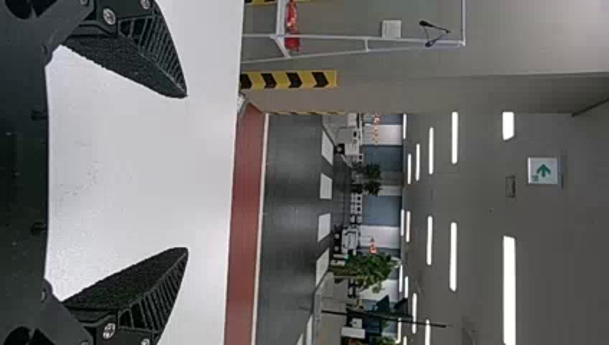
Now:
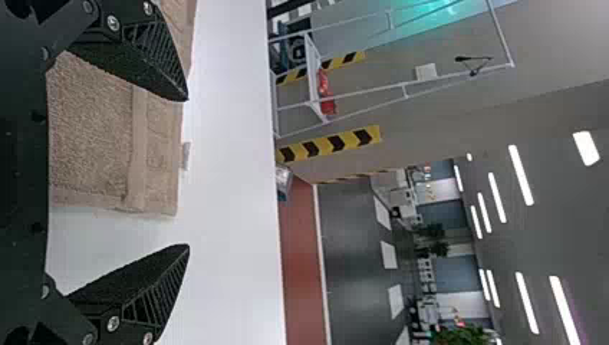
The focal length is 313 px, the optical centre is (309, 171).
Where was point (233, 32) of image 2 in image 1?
[215, 19]
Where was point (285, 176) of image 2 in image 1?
[239, 103]
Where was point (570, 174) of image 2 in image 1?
[491, 144]
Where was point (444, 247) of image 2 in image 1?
[377, 187]
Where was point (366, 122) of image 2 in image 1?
[326, 66]
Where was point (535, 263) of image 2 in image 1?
[445, 211]
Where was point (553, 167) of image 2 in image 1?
[481, 134]
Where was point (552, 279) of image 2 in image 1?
[452, 225]
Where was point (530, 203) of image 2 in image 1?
[455, 162]
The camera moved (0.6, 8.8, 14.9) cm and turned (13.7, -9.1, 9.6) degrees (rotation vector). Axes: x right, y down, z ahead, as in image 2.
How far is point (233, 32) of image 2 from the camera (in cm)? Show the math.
Match in image 1: (215, 19)
Lens distortion: small
Corrected for the turn = (215, 19) rotated by (-13.7, 9.1, -9.6) degrees = (257, 118)
Shift in y = 118 - 32 = 86 px
Pixels from centre = 118 - 171 = -53 px
Depth = (focal length * move down - pixels from centre * move ahead) / shift = (313 * 8.8 - (-53) * 14.9) / 86 = (2754.4 - (-789.7)) / 86 = 3544.1 / 86 = 41.2 cm
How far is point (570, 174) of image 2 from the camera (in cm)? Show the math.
Match in image 1: (491, 144)
Lens distortion: small
Corrected for the turn = (491, 144) rotated by (-13.7, 9.1, -9.6) degrees = (562, 182)
Shift in x = 562 - 570 = -8 px, too small to triangulate
Depth: about 376.9 cm
